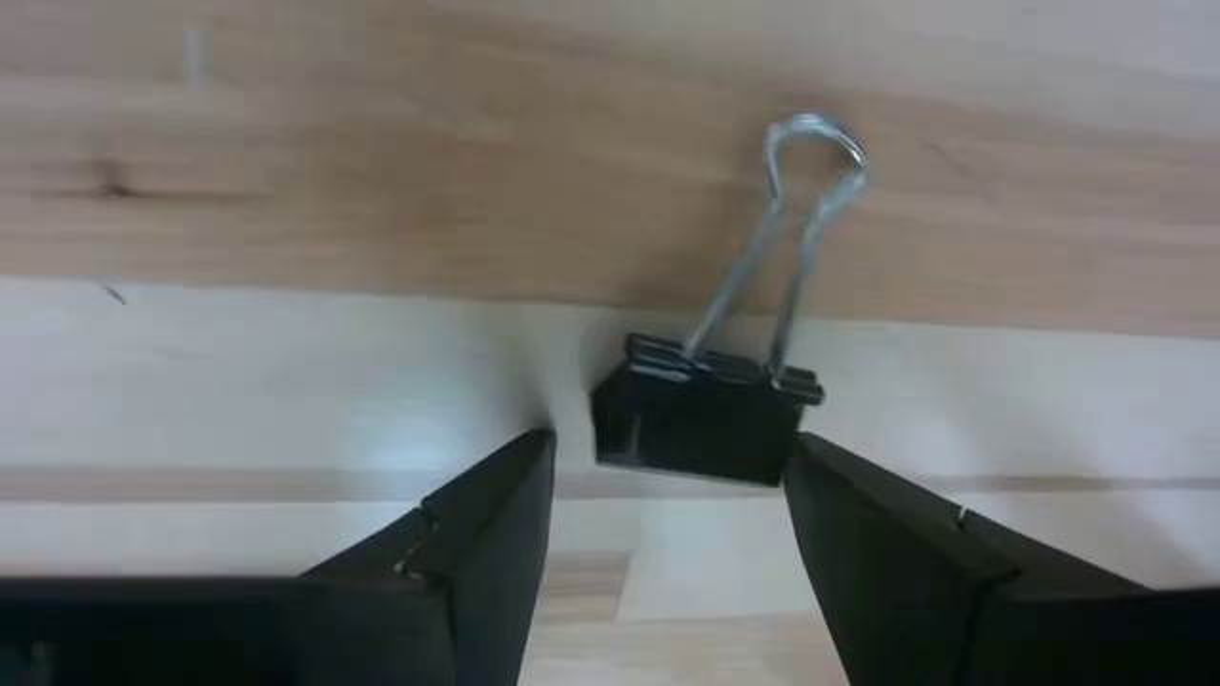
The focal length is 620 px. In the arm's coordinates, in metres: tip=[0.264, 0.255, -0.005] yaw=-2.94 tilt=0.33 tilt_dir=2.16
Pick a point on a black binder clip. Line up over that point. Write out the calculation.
Black binder clip: pixel (696, 420)
Where the gripper would land: (673, 451)
Error right in the picture ≈ 0.003 m
Error up in the picture ≈ 0.009 m
Picture right, in the arm's axes = (cos(yaw), sin(yaw)) = (cos(-2.94), sin(-2.94)) = (-0.980, -0.200)
Picture up, in the arm's axes = (-sin(yaw), cos(yaw)) = (0.200, -0.980)
Move = error right × picture right + error up × picture up = 0.003 × (-0.980, -0.200) + 0.009 × (0.200, -0.980) = (-0.001, -0.009) m
Target = tip + move = (0.264, 0.255) + (-0.001, -0.009) = (0.263, 0.246) m
Length of the move = √((-0.001)² + (-0.009)²) = 0.009 m
Lined up to begin with (within 0.02 m)? 0.009 < 0.02, so yes
